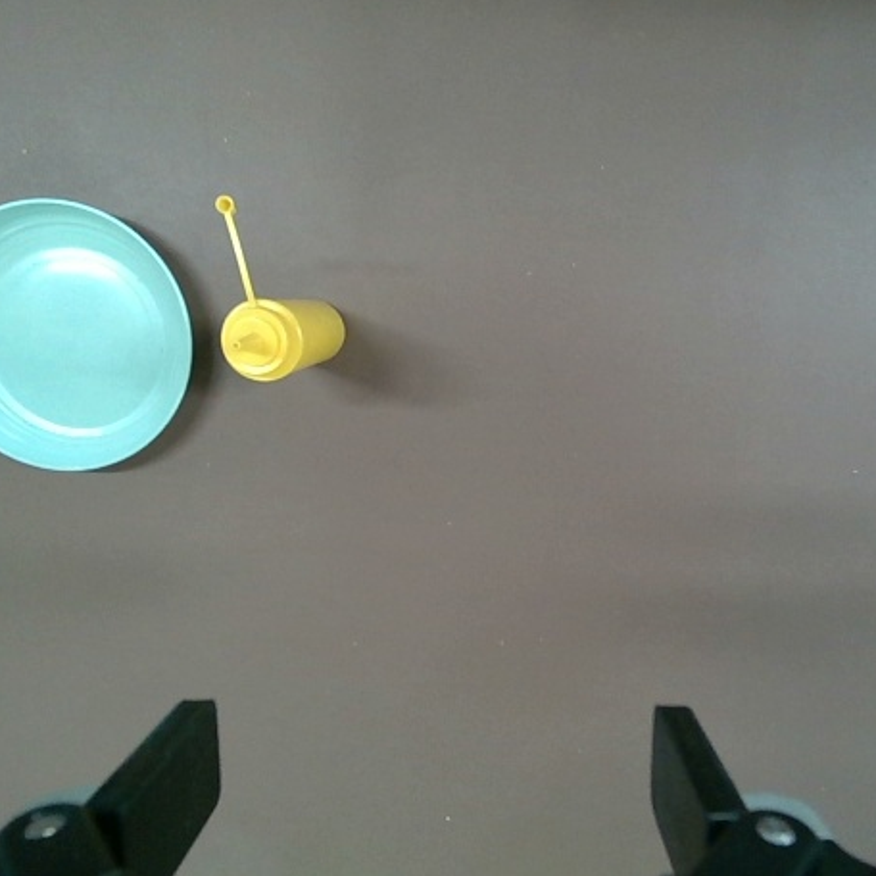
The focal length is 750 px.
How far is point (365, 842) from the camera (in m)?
0.643
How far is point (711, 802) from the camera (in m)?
0.114
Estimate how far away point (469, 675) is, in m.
0.615
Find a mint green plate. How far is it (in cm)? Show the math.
Pixel: (56, 323)
Edges: (56, 200), (56, 469)
Apparent span = 469 − 200 = 269 px
True span ≈ 19.7 cm
Depth = focal length × true span / apparent span = 750 × 19.7 / 269 = 54.9 cm
